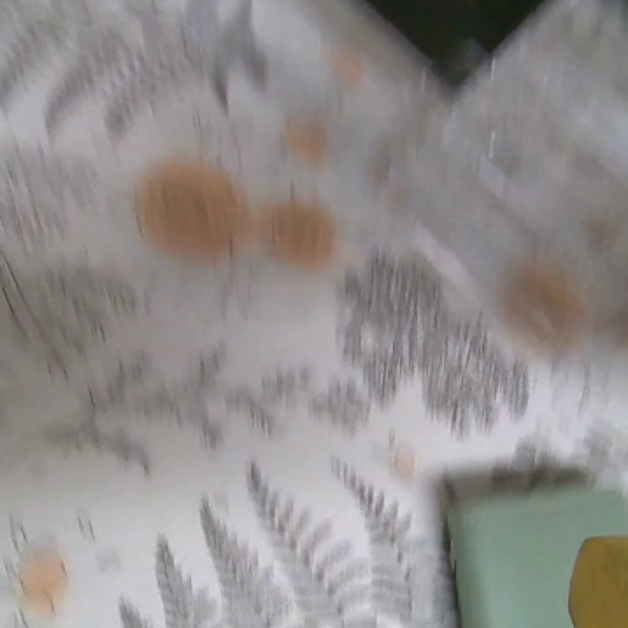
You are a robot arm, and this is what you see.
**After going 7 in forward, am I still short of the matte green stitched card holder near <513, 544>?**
No.

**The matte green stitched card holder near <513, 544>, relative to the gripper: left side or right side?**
Right.

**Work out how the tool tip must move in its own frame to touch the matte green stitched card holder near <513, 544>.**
Right by 3.8 in, then down by 3.8 in, then forward by 4.2 in.

